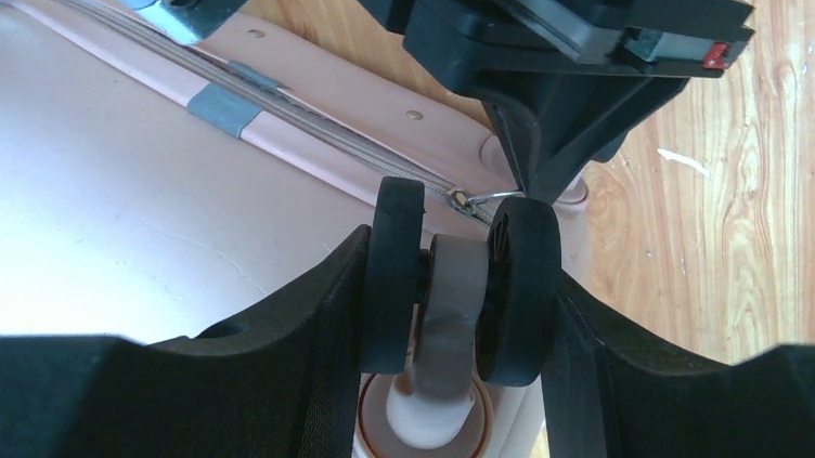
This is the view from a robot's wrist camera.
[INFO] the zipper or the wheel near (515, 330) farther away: the zipper
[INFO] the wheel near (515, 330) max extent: 0.047 meters
